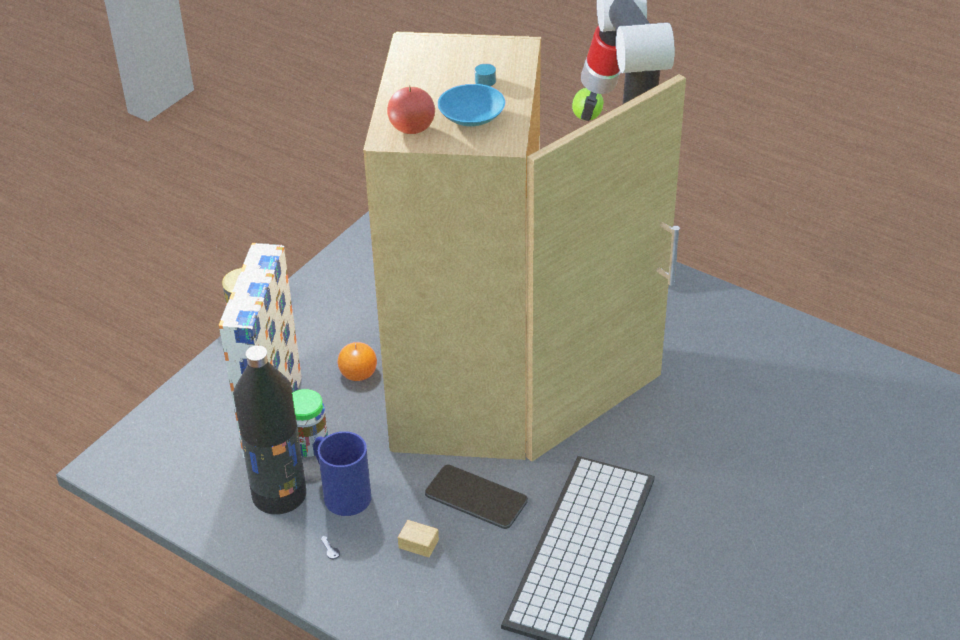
Depth of the surface at 550,393 from the viewer? Round it.
2.4 m
Depth of the surface at 597,262 from the viewer? Round it.
2.3 m
Depth of the block near 418,538 from the viewer? Round it.
2.3 m
Depth of the phone near 476,496 from the viewer? Round it.
2.4 m
Depth of the bowl near 471,104 from the viewer? Round it.
2.2 m
Depth of the keyboard near 579,553 from the viewer? Round it.
2.3 m
Depth of the surface at 598,394 from the viewer? Round it.
2.5 m
